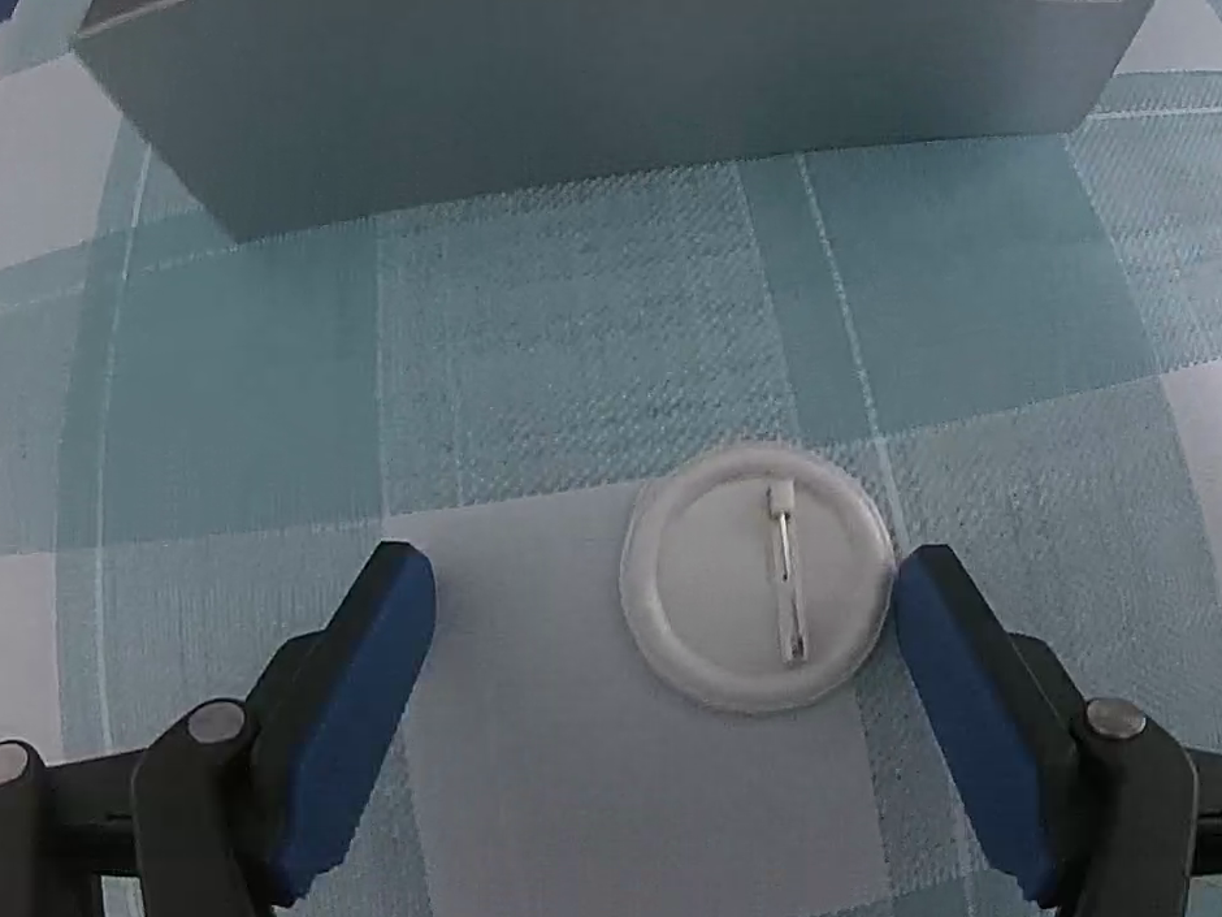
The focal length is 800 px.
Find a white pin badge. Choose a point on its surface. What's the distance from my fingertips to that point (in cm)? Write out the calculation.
Where the fingertips would meet: pixel (659, 571), depth ≈ 13.1 cm
White pin badge: pixel (757, 578), depth ≈ 12.0 cm
Forward = object depth − fingertip depth = 12.0 − 13.1 = -1.1 cm
Right of the fingertips ≈ 1.5 cm
Down from the fingertips ≈ -0.2 cm
Total distance = √(forward² + right² + down²) = √((-1.1)² + 1.5² + (-0.2)²) = 1.9 cm
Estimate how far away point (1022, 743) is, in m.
0.071
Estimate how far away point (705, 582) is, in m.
0.120
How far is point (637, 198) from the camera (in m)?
0.147
